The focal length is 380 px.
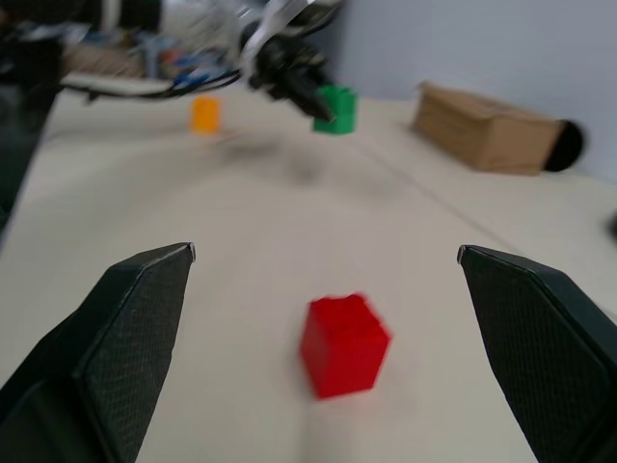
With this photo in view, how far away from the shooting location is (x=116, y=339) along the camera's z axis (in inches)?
2.37

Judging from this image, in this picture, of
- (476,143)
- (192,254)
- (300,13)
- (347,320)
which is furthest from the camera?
(476,143)

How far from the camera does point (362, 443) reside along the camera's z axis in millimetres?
158

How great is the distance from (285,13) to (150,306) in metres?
0.34

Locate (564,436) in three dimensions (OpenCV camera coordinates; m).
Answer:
(0.042, 0.033, 0.060)

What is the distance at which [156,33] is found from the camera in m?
0.36

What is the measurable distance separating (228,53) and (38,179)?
210 millimetres

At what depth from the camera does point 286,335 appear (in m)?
0.21

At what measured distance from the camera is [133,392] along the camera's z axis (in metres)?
0.07

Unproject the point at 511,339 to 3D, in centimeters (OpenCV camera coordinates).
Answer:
(4.1, 2.2, 7.5)

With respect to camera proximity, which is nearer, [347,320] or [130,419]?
[130,419]

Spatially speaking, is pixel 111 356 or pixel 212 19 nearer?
pixel 111 356

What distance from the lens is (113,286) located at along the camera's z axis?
6.7 centimetres

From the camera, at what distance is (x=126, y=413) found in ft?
0.20

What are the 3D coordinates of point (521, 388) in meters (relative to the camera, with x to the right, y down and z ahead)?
(0.041, 0.030, 0.071)

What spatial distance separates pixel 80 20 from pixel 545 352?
401 mm

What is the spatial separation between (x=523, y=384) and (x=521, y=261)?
2.4 cm

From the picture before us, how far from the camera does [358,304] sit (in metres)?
0.19

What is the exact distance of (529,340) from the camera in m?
0.07

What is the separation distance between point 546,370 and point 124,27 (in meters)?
0.41

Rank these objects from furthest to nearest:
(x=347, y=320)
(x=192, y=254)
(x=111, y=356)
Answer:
(x=347, y=320), (x=192, y=254), (x=111, y=356)

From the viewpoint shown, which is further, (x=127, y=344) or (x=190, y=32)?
(x=190, y=32)
